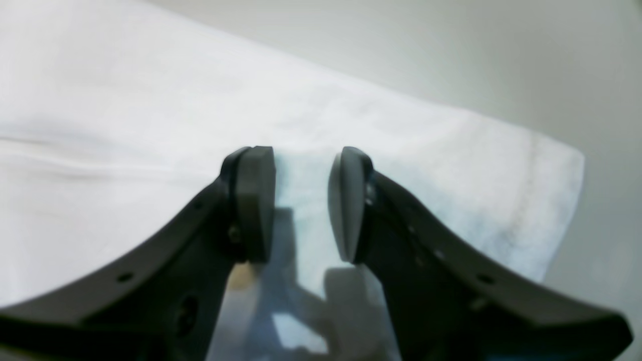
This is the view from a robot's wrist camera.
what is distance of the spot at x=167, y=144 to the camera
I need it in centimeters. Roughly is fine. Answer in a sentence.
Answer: The distance from the camera to the spot at x=167, y=144 is 13 cm.
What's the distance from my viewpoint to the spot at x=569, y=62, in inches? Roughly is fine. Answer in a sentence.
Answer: The spot at x=569, y=62 has a depth from the camera of 5 in.
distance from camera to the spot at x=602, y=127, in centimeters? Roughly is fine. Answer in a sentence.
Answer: The spot at x=602, y=127 appears at a camera distance of 13 cm.
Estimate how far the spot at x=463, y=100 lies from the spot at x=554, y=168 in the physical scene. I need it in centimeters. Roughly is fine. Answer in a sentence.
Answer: A straight line from the spot at x=554, y=168 to the spot at x=463, y=100 would be 5 cm long.
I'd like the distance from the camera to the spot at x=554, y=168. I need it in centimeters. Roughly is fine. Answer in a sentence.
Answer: From the lens, the spot at x=554, y=168 is about 13 cm away.
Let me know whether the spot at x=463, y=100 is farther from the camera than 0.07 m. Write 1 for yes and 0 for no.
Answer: 1
